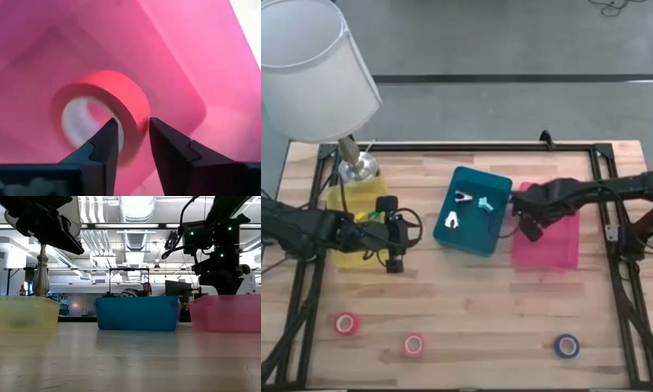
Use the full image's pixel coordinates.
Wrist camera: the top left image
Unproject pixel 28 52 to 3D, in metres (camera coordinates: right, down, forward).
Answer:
(-0.078, -0.035, 0.130)

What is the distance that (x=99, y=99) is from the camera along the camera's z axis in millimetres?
103

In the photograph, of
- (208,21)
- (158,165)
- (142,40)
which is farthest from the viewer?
(208,21)

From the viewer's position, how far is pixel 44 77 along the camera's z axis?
0.451 ft

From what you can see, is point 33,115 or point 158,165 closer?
point 158,165

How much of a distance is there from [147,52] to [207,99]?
0.292 feet

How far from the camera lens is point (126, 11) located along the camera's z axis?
5.93 inches

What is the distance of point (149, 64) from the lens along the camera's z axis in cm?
16.6

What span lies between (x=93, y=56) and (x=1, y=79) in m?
0.072

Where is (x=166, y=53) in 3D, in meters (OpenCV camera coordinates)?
(0.034, -0.042, 0.171)

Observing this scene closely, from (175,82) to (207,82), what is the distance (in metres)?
0.040

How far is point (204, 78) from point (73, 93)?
0.142 m

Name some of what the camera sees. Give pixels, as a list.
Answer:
- red roll (105, 106)

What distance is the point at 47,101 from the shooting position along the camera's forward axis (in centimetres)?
14.1

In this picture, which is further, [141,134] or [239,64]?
[239,64]

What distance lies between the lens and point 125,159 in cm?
11.0

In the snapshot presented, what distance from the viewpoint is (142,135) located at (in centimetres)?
10.6

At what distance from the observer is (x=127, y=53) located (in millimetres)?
157
